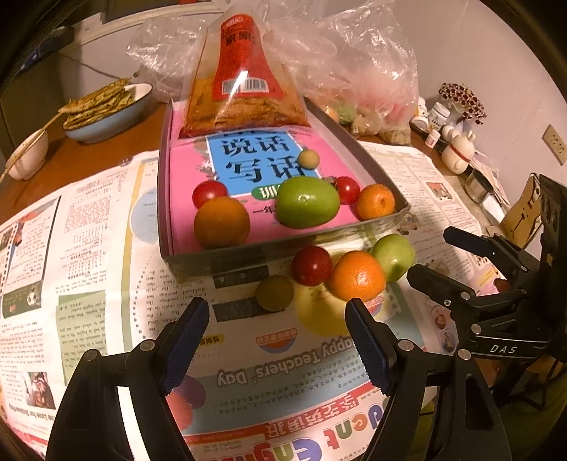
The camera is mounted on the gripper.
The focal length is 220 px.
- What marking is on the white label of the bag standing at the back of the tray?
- The label has a barcode of dark vertical lines.
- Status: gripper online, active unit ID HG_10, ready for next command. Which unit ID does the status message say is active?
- HG_10
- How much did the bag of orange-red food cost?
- Can't tell from the photo.
- Is the small olive fruit at 274,293 more than 10 cm from where the picture was taken? (yes/no)
- yes
- what is distance of the red snack bag at 245,92 to the camera
(Unit: cm)
- approx. 22.6 cm
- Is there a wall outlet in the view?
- Yes, there is an outlet on the wall at the right.
- How far from the camera would you say the red tomato at 311,265 is? (Unit: cm)
- approx. 15.4 cm
